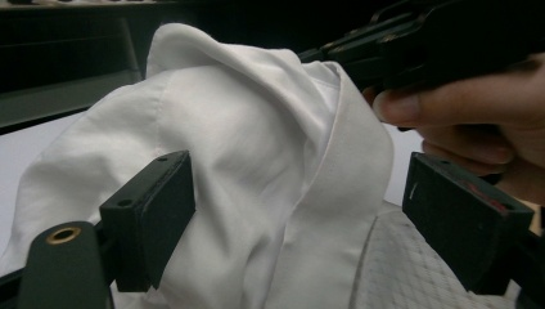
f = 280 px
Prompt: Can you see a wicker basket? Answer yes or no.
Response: No.

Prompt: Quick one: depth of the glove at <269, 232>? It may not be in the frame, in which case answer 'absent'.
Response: absent

